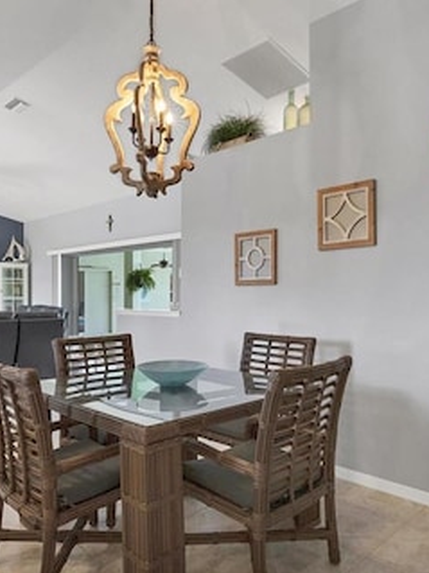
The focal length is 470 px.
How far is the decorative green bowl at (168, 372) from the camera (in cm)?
223.2
